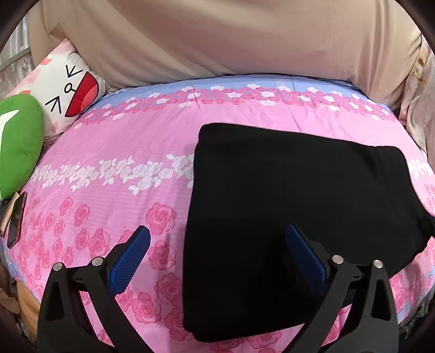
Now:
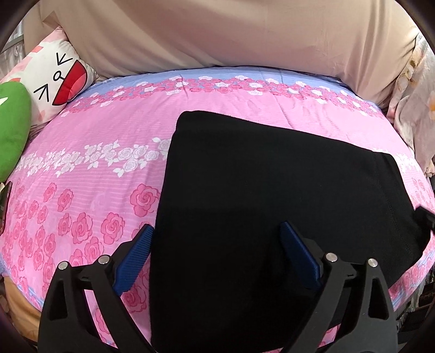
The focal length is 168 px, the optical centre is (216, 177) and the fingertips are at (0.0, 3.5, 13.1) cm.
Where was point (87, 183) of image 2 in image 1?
[103, 200]
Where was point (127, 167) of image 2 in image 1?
[142, 184]
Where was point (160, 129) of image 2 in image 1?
[173, 144]
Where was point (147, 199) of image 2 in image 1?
[162, 218]
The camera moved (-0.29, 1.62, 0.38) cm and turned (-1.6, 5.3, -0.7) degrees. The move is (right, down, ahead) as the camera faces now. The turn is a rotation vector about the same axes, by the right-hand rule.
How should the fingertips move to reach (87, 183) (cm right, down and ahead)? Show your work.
In image 1: (103, 200)
Lens distortion: too large to triangulate
Depth: about 18.1 cm
Right of the camera: about -17.9 cm
Down from the camera: about 0.9 cm
From the fingertips = (right, down, depth) - fingertips = (-17.9, 0.9, 18.1) - (0.0, 3.5, 13.1) = (-17.9, -2.6, 5.0) cm
If I closed now, would that point be between the fingertips? no
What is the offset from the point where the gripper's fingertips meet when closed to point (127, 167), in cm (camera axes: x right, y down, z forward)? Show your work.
In image 1: (142, 184)
Lens distortion: too large to triangulate
Depth: about 20.0 cm
Right of the camera: about -11.8 cm
Down from the camera: about -1.4 cm
From the fingertips = (right, down, depth) - fingertips = (-11.8, -1.4, 20.0) - (0.0, 3.5, 13.1) = (-11.8, -4.9, 6.9) cm
If I closed now, would that point be between the fingertips? no
